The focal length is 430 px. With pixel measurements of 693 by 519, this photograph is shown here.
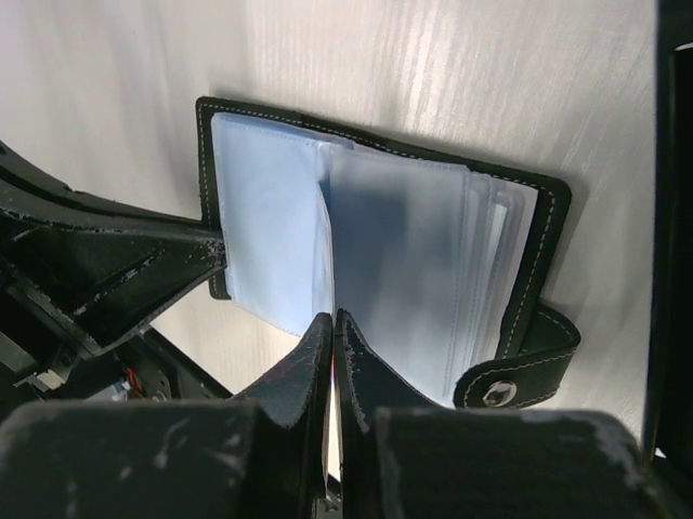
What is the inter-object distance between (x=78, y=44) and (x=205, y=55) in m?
0.128

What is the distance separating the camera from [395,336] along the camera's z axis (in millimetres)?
166

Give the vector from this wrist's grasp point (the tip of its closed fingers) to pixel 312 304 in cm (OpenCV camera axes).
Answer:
(-1.1, -0.2, 3.7)

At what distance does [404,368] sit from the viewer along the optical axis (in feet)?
0.557

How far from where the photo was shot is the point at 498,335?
0.139 meters

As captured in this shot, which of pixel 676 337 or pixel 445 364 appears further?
pixel 445 364

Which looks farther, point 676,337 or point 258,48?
point 258,48

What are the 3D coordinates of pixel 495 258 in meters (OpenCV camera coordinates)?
(0.045, -0.001, 0.128)

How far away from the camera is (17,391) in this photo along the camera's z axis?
1.057 feet

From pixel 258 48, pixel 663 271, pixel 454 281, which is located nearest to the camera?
pixel 663 271

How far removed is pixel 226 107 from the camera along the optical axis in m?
0.181

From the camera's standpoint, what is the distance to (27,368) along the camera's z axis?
175 millimetres

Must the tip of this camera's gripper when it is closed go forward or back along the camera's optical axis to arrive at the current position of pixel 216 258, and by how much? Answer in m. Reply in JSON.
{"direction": "forward", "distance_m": 0.060}

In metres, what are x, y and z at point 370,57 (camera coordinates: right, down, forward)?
(0.008, -0.068, 0.140)

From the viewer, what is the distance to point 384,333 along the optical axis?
0.553 ft

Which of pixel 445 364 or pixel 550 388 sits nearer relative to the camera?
pixel 550 388

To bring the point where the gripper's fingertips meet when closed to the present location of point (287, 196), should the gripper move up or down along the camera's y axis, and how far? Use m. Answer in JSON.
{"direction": "up", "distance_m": 0.047}

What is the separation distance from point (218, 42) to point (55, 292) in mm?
128

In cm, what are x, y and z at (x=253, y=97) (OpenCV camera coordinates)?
(-4.0, -7.1, 18.1)

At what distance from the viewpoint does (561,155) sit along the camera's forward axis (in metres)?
0.116

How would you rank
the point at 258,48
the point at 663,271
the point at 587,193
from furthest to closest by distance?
1. the point at 258,48
2. the point at 587,193
3. the point at 663,271

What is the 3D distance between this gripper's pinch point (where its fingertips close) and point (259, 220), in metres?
0.064

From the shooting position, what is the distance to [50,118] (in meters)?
0.327

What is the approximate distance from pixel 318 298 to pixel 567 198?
4.05 inches

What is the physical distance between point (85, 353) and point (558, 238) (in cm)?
20.0

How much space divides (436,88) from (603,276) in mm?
75

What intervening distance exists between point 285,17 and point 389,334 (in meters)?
0.126
